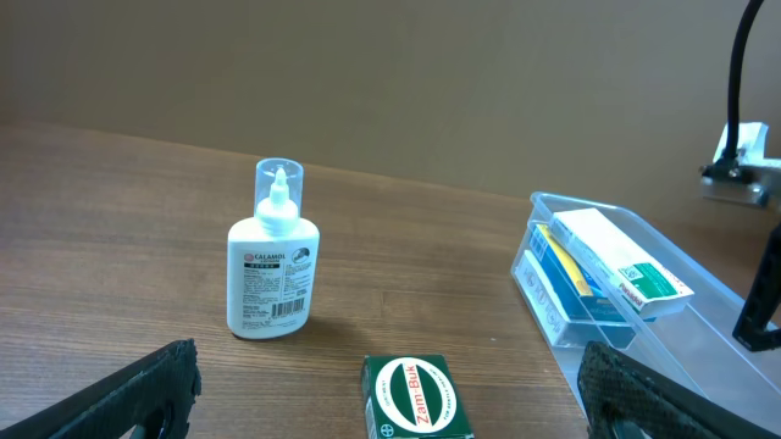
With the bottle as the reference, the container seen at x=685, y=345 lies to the right in the picture.
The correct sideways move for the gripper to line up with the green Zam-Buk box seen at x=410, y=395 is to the right.
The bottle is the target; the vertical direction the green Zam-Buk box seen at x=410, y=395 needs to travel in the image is up.
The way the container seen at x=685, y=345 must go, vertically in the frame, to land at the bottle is up.
